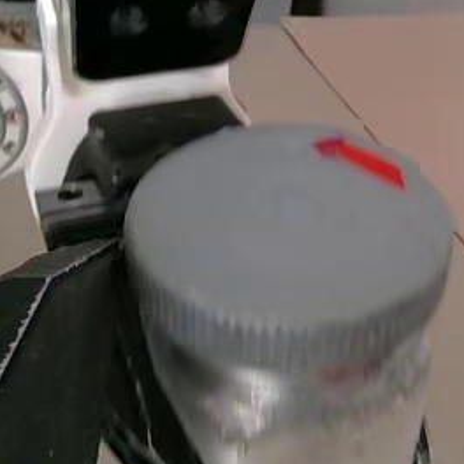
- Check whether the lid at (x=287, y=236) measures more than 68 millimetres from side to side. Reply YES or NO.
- NO.
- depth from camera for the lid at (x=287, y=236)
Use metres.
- Approx. 0.099 metres.
